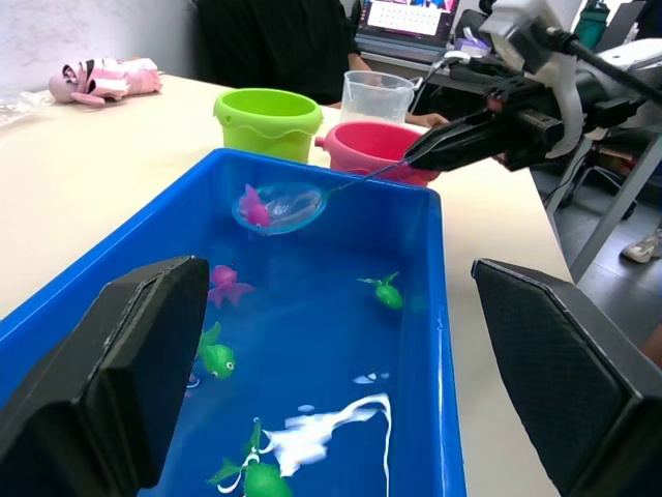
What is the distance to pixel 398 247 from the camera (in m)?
0.32

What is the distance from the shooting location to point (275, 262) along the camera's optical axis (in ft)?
1.03

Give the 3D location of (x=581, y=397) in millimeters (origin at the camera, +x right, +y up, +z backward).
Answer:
(38, -22, -60)

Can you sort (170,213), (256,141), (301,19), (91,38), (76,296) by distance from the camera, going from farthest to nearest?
(301,19)
(91,38)
(256,141)
(170,213)
(76,296)

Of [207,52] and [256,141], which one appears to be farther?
[207,52]

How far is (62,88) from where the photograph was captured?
23.18 inches

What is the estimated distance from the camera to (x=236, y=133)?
39.3 centimetres

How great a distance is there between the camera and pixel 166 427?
0.07 metres

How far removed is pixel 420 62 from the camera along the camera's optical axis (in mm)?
1175

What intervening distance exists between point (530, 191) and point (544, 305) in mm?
486

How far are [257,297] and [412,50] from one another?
1.23m

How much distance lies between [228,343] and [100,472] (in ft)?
0.61

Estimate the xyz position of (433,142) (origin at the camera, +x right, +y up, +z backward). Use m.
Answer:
(0.070, 0.071, -0.272)

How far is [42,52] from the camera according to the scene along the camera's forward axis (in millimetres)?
632

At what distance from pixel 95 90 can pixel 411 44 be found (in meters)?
1.06

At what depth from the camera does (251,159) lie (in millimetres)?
328

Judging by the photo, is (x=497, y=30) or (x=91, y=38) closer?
(x=497, y=30)

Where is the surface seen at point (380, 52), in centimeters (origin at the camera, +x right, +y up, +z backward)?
(15.6, 59.8, -123.1)

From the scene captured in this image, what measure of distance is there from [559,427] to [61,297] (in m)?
0.20

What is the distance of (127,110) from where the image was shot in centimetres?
61.5

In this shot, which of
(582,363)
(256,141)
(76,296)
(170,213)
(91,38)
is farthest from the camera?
(91,38)

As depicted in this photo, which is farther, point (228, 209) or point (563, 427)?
point (228, 209)

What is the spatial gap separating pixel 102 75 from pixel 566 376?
0.72 metres
